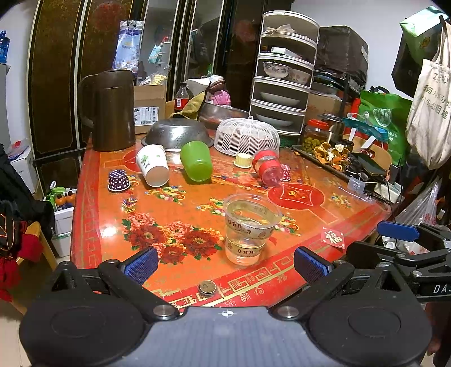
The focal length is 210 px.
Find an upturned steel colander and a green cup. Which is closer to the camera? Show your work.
Upturned steel colander: pixel (178, 134), depth: about 60.4 cm
Green cup: pixel (196, 161), depth: about 42.1 cm
Compare the depths: 42.1 < 60.4
Answer: green cup
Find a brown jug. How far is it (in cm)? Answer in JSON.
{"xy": [112, 109], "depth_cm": 51.2}
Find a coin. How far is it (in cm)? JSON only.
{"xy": [207, 286], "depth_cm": 22.9}
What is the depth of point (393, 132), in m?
0.75
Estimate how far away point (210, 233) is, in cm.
32.1
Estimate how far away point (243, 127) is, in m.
0.59
